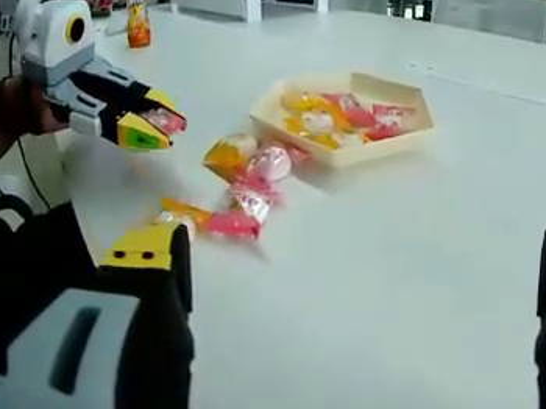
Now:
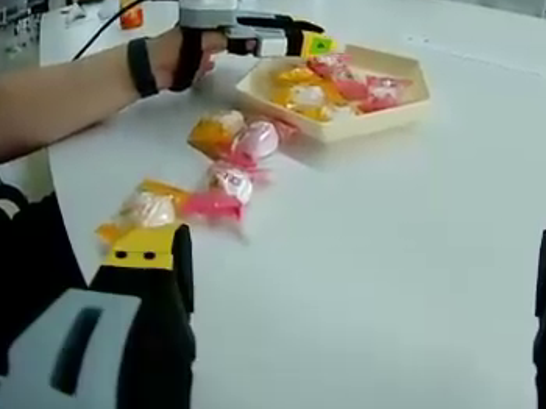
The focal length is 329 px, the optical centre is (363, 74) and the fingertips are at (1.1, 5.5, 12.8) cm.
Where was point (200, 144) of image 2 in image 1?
[216, 167]
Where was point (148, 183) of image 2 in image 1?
[168, 202]
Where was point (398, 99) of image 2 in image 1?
[403, 127]
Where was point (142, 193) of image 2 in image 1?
[163, 211]
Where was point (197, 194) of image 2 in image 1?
[217, 214]
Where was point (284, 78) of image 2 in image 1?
[295, 105]
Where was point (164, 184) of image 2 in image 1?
[184, 204]
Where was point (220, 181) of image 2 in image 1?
[239, 203]
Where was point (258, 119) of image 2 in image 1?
[271, 144]
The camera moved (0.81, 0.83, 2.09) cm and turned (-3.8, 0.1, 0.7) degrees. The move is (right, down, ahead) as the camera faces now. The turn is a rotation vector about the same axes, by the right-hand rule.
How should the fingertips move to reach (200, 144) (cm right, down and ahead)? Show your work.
Same point in image 1: (216, 167)
Lens distortion: too large to triangulate
Depth: about 26.6 cm
Right of the camera: about -14.8 cm
Down from the camera: about 6.3 cm
Offset = (right, down, depth) - fingertips = (-14.8, 6.3, 26.6) - (1.1, 5.5, 12.8) = (-15.9, 0.8, 13.8) cm
Between the fingers? no
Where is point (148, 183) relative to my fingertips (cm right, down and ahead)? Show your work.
Same point in image 1: (168, 202)
Lens distortion: too large to triangulate
Depth: about 20.0 cm
Right of the camera: about -16.3 cm
Down from the camera: about 8.2 cm
Offset = (right, down, depth) - fingertips = (-16.3, 8.2, 20.0) - (1.1, 5.5, 12.8) = (-17.4, 2.7, 7.2) cm
Between the fingers? no
